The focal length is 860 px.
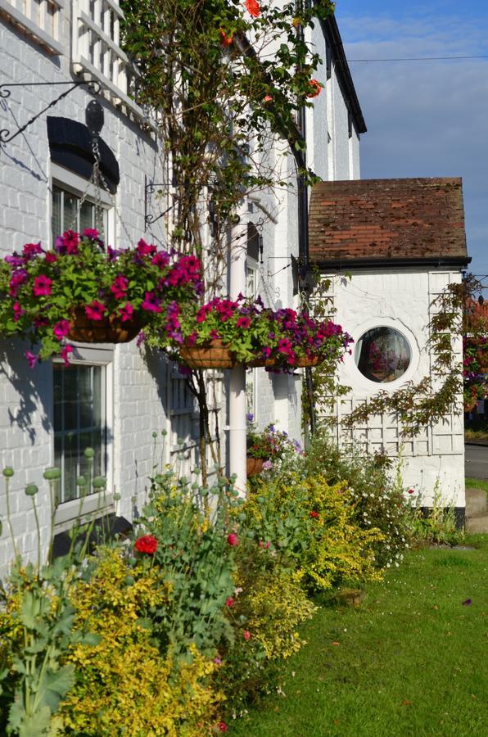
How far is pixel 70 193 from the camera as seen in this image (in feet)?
18.0

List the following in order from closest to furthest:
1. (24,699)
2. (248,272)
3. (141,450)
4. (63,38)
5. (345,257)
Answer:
(24,699) < (63,38) < (141,450) < (248,272) < (345,257)

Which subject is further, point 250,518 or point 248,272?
point 248,272

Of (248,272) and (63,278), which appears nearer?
(63,278)

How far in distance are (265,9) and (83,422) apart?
449cm

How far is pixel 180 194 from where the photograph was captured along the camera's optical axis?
734cm

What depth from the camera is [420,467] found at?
12469 mm

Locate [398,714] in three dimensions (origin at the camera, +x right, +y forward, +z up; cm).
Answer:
(93, 521, -209)

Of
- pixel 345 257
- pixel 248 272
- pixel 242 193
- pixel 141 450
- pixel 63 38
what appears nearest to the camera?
pixel 63 38

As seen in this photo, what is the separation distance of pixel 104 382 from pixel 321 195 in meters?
8.77

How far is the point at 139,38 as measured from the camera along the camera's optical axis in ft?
20.8

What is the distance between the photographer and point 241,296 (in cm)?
660

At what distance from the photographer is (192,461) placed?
7.91 metres

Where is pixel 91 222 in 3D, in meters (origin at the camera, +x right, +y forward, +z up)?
(-1.02, 5.79, 0.98)

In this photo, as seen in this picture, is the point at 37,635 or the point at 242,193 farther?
the point at 242,193

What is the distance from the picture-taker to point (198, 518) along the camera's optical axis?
17.9ft

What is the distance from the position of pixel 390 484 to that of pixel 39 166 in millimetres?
8174

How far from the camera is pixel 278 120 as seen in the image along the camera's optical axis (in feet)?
26.5

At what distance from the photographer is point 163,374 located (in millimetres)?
7035

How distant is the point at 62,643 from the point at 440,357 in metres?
9.89

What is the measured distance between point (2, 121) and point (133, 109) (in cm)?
192

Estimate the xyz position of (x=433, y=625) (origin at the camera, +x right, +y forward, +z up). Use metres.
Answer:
(1.59, 7.24, -2.16)

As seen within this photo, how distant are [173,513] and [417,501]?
287 inches
